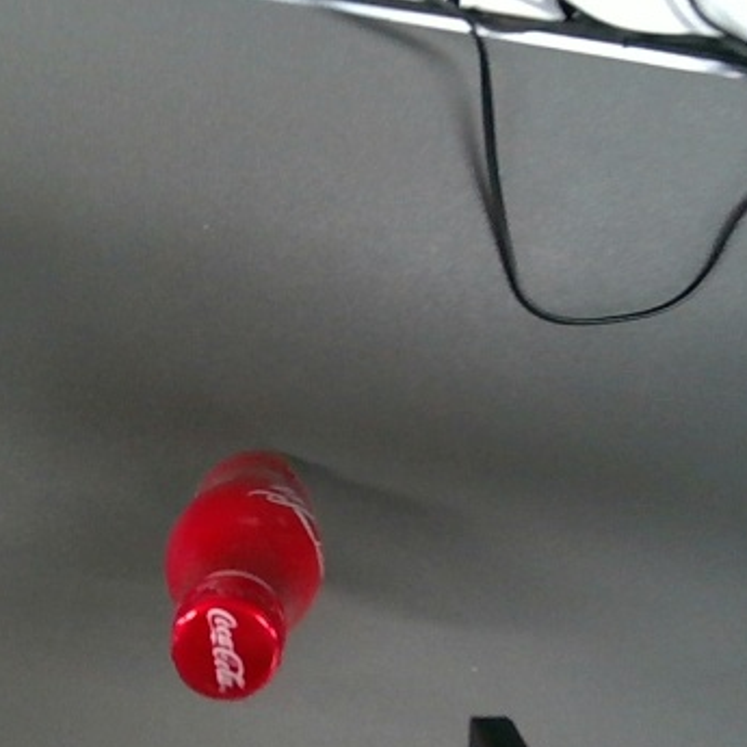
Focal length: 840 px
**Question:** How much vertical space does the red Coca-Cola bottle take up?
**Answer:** 186 mm.

